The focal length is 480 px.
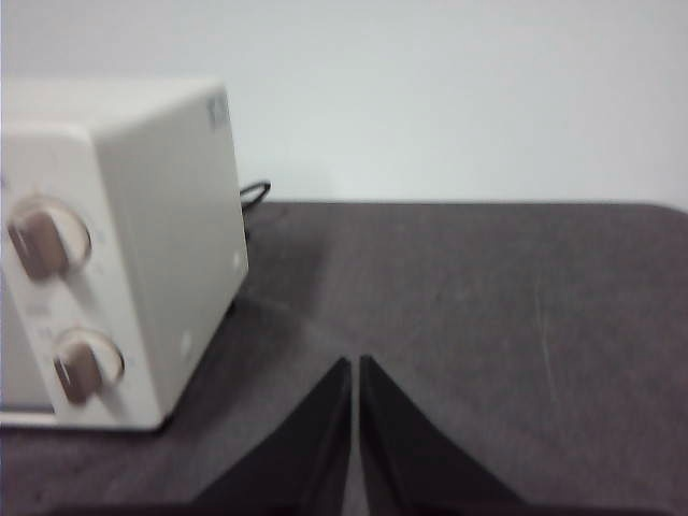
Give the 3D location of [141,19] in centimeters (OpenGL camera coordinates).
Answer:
(-27.7, 31.1, -63.9)

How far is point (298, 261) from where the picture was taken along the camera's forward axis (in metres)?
0.553

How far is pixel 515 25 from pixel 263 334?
0.504 m

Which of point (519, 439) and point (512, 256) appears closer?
point (519, 439)

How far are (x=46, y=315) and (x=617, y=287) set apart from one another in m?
0.494

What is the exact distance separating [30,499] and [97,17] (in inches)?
23.71

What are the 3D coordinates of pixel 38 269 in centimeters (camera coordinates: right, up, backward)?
(-14.3, -0.6, -22.1)

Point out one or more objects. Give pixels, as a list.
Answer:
- black cable (255, 194)

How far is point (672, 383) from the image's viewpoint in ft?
1.202

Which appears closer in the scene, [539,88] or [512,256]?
[512,256]

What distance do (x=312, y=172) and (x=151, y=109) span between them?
45.9 centimetres

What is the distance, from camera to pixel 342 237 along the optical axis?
615 mm

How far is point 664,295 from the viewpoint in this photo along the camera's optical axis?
0.484m

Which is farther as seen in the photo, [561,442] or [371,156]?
[371,156]

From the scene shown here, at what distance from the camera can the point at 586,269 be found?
20.97 inches

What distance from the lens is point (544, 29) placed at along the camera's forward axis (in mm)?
623

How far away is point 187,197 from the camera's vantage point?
31.1cm

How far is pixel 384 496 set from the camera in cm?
8.8
